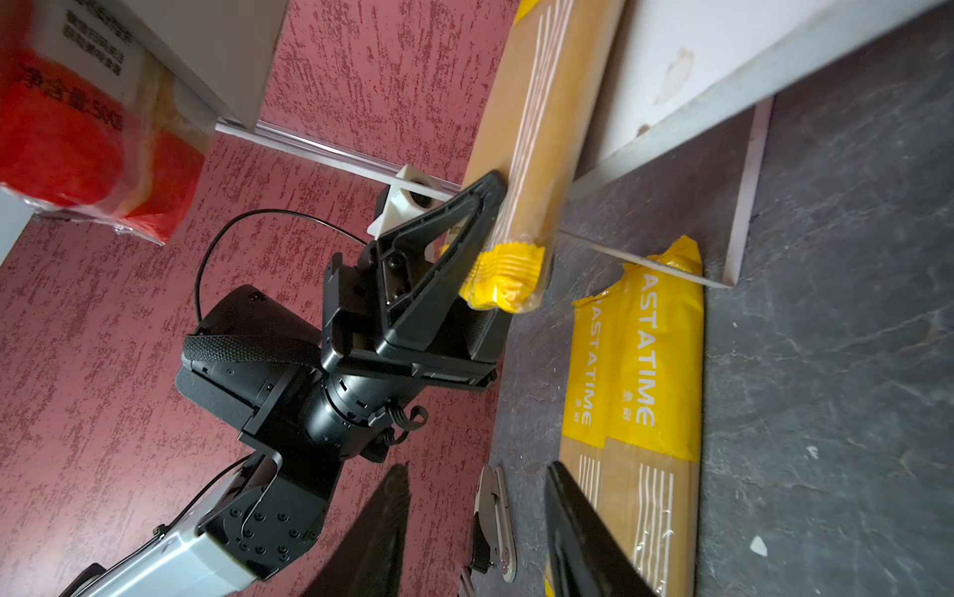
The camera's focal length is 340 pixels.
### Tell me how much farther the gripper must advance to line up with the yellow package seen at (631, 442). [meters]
0.124 m

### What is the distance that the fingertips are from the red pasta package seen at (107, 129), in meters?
0.165 m

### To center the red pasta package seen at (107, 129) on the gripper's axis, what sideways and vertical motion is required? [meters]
0.127 m left and 0.083 m up

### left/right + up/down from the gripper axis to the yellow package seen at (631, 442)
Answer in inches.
4.9 in right and 5.0 in down

